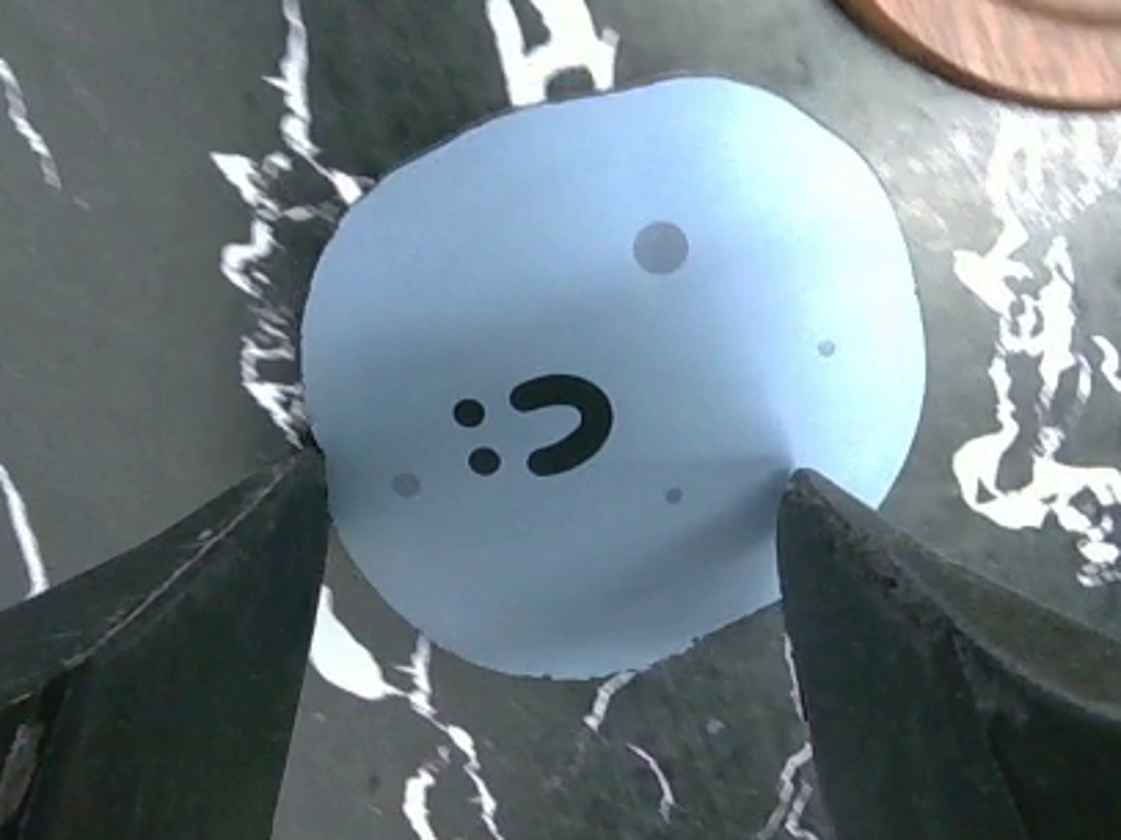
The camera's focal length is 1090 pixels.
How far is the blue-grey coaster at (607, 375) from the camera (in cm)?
14.5
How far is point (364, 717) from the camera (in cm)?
16.6
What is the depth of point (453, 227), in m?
0.133
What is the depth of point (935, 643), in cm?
8.7
